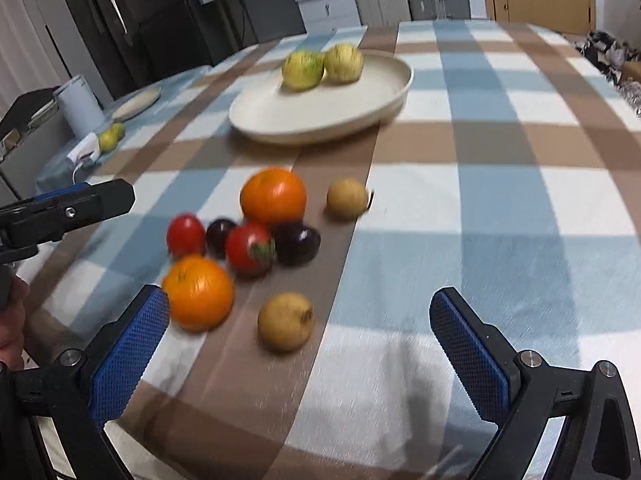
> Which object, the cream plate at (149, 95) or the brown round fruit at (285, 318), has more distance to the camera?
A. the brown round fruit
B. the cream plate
B. the cream plate
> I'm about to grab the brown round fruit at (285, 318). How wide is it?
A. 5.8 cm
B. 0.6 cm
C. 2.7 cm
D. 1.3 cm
C. 2.7 cm
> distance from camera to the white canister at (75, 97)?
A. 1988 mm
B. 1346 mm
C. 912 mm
C. 912 mm
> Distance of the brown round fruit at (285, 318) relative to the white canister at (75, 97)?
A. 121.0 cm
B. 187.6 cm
A. 121.0 cm
